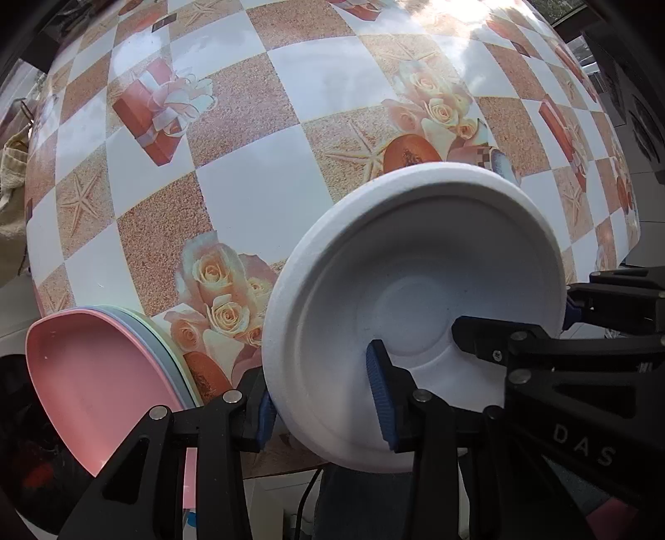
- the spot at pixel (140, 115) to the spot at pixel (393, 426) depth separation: 4.6cm.
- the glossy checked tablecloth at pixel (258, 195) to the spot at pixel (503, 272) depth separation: 2.9cm.
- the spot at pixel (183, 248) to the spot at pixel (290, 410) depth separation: 5.2cm.
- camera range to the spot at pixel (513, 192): 6.7cm.
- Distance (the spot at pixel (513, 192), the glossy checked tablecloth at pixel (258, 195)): 11.9cm.
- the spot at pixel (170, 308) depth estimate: 13.2cm.
